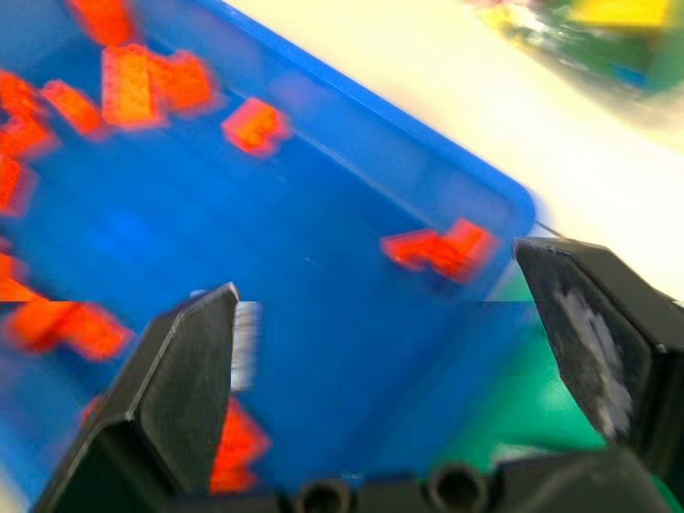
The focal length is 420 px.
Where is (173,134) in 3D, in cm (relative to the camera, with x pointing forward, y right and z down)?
(27.4, -10.7, -8.0)

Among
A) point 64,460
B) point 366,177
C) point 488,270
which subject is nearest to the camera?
point 64,460

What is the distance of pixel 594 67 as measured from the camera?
331 millimetres

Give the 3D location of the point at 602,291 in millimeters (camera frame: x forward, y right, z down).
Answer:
(69, 44, 6)

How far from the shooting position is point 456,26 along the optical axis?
0.376 meters

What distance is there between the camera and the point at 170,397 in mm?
69

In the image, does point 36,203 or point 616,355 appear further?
point 36,203

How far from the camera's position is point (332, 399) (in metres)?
0.220

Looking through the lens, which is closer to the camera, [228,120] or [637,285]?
[637,285]

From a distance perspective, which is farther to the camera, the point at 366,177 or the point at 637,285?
the point at 366,177

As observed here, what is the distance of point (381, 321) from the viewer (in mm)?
241

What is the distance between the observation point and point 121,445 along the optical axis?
2.38 inches

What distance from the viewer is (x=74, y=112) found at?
10.70 inches

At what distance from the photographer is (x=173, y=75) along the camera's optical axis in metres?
0.285

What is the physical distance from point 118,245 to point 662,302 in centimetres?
24.9

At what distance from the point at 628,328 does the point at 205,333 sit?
75 millimetres

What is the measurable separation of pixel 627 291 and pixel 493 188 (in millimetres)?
161

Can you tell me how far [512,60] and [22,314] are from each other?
0.394 m

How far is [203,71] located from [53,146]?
0.108 metres

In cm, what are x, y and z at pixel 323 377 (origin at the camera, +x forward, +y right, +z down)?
(22.4, -0.7, 6.5)

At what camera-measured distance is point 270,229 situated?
0.256 metres

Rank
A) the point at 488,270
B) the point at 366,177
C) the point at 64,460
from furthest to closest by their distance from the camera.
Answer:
the point at 366,177
the point at 488,270
the point at 64,460
